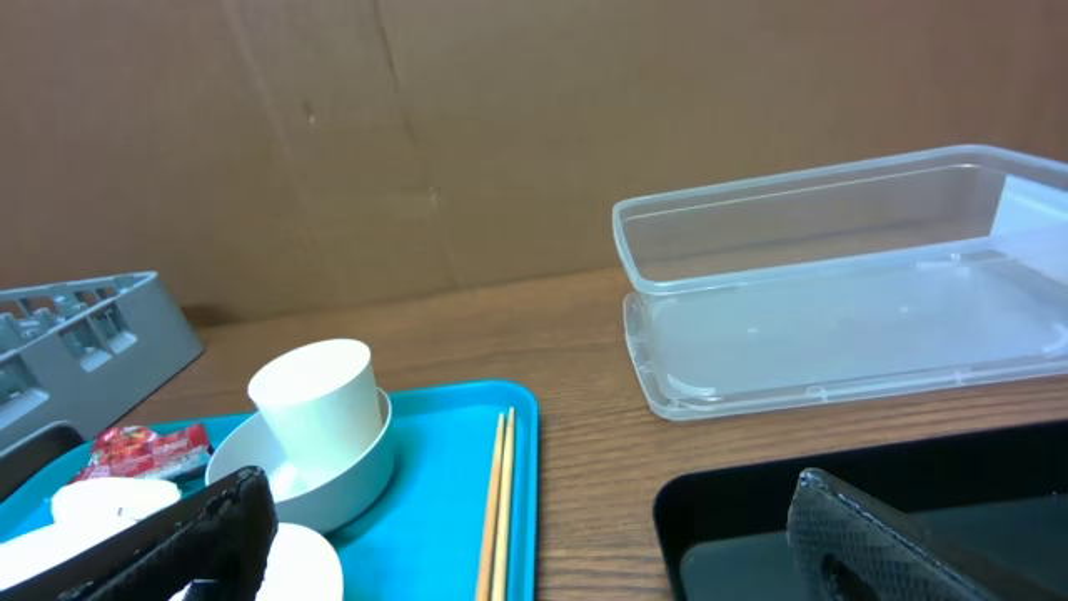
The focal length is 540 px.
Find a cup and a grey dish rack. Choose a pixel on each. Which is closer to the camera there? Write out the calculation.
Cup: pixel (312, 389), depth: about 34.2 cm
Grey dish rack: pixel (97, 339), depth: about 51.7 cm
Comparison: 34.2 < 51.7
Closer: cup
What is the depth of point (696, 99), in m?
0.543
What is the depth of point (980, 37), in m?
0.506
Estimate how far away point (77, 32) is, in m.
0.543
